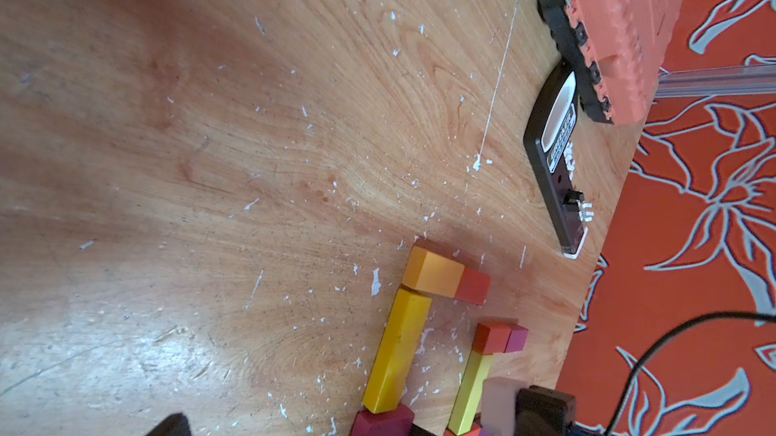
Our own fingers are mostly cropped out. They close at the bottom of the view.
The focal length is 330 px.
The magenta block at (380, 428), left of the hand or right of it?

Right

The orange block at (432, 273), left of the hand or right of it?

Right

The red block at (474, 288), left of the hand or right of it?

Right

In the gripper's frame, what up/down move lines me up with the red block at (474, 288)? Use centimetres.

Down 8.5 cm

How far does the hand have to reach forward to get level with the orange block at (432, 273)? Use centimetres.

15.7 cm

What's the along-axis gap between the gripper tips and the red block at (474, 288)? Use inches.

7.6 in

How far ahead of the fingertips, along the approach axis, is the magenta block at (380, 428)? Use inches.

4.3 in

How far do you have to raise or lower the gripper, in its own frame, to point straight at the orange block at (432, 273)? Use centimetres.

Down 4.8 cm

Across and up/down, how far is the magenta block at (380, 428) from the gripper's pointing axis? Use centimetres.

Right 2.4 cm, down 15.2 cm

